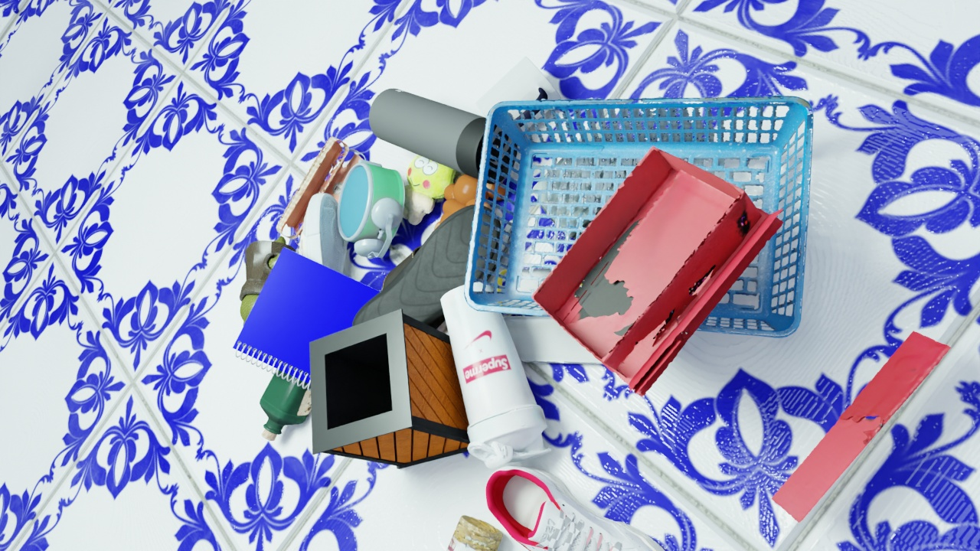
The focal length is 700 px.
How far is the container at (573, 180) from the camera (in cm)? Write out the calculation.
Endpoints: (473, 217), (808, 217)
True size: about 38.5 cm
Apparent size = 808 - 473 = 335 px
Depth = focal length * true size / apparent size = 700 * 38.5 / 335 = 80.4 cm
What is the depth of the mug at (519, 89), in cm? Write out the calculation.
Endpoints: (476, 104), (557, 86)
True size: about 11.8 cm
Apparent size = sqrt((557 - 476)^2 + (104 - 86)^2) = 83 px
Depth = focal length * true size / apparent size = 700 * 11.8 / 83 = 99.5 cm
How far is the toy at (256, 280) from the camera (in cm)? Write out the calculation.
Endpoints: (284, 238), (240, 313)
True size: about 14.1 cm
Apparent size = sqrt((284 - 240)^2 + (313 - 238)^2) = 87 px
Depth = focal length * true size / apparent size = 700 * 14.1 / 87 = 113.4 cm
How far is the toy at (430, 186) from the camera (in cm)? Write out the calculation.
Endpoints: (435, 162), (409, 223)
True size: about 10.1 cm
Apparent size = sqrt((435 - 409)^2 + (223 - 162)^2) = 66 px
Depth = focal length * true size / apparent size = 700 * 10.1 / 66 = 107.1 cm
